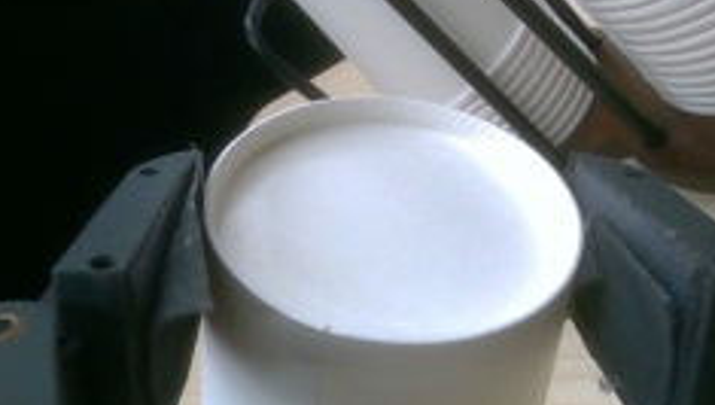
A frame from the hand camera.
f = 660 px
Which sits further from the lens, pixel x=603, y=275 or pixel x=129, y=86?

pixel x=129, y=86

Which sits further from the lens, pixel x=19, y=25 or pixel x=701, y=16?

pixel x=19, y=25

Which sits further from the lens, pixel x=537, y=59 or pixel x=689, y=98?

pixel x=537, y=59

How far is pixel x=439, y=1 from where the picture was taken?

22.7 centimeters

